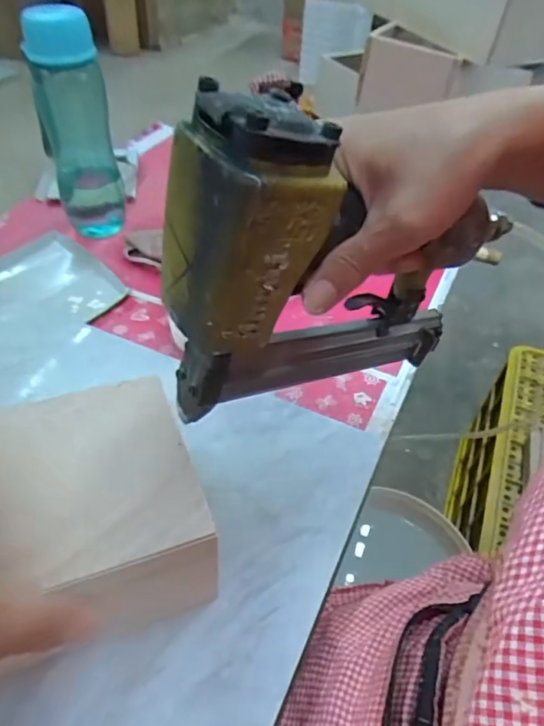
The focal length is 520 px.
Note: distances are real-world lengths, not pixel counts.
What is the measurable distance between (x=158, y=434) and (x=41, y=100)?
477 millimetres

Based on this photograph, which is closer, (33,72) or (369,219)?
(369,219)

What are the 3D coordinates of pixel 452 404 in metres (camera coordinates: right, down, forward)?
(0.486, 0.112, 1.412)

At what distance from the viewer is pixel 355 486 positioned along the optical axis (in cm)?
40.5

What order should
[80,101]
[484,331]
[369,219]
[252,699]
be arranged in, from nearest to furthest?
1. [369,219]
2. [252,699]
3. [80,101]
4. [484,331]

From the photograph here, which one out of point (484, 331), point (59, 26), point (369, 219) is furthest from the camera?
point (484, 331)

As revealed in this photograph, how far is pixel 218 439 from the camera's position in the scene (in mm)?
422

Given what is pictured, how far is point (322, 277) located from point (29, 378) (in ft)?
1.06

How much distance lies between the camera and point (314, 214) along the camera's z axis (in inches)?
8.54

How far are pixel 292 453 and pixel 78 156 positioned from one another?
47.3 cm

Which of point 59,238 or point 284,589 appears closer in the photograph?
point 284,589

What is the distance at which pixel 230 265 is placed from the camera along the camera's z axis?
20.9 centimetres

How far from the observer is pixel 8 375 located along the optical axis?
465mm

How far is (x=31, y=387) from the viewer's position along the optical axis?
0.46 meters

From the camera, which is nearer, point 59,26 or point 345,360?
point 345,360

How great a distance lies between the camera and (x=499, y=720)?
144mm

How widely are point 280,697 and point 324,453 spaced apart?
18.3 cm

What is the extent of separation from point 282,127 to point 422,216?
0.08m

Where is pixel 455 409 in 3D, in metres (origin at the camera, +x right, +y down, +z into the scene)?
(0.493, 0.126, 1.407)

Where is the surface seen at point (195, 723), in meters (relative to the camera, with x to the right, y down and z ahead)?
(-0.043, 0.204, 0.283)

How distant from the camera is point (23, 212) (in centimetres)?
70.0

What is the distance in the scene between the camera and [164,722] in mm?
282

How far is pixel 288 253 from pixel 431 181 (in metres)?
0.08
